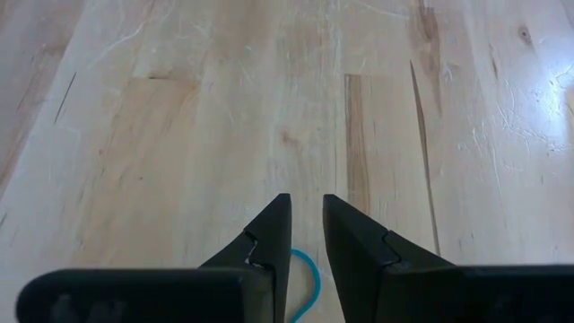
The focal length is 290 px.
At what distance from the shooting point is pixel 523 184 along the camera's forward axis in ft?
0.52

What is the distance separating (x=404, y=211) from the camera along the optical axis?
151 millimetres

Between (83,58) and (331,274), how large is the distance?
0.19 metres

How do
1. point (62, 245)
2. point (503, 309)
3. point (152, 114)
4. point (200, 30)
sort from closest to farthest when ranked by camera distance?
point (503, 309) → point (62, 245) → point (152, 114) → point (200, 30)

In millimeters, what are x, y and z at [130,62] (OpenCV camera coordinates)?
(-97, -61, 181)

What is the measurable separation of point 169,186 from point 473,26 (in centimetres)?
22.6

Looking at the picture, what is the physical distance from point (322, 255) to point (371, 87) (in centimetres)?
10.5

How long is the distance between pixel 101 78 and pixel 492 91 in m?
0.24

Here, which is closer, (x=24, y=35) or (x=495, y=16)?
(x=24, y=35)

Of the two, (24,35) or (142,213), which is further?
(24,35)

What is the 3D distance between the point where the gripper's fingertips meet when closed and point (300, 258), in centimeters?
4.3

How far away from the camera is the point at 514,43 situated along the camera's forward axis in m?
0.20

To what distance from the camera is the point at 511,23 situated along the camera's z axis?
0.670ft

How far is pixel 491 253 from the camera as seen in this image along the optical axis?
5.68 inches

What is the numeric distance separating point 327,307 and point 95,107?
167mm

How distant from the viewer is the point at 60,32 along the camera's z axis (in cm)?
18.8

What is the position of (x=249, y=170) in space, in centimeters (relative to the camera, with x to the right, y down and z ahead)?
(-1.9, 0.6, 15.7)

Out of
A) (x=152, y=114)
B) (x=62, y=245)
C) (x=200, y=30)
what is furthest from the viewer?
(x=200, y=30)

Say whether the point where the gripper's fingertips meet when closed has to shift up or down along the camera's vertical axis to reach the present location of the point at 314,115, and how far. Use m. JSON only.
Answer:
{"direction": "up", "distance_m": 0.045}

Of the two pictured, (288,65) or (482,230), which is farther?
(288,65)

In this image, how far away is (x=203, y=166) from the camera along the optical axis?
0.515 ft

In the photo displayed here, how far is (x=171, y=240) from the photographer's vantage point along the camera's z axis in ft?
0.47

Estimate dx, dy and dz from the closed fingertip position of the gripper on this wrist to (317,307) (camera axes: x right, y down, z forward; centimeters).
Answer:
(0.4, 4.9, 2.4)

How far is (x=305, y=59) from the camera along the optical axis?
18.6cm

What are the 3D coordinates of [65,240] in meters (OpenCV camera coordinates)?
(-0.107, 0.039, 0.141)

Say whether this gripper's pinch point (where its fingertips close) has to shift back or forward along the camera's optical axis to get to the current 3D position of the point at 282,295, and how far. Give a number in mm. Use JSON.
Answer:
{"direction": "back", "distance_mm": 29}

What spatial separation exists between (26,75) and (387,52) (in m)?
0.23
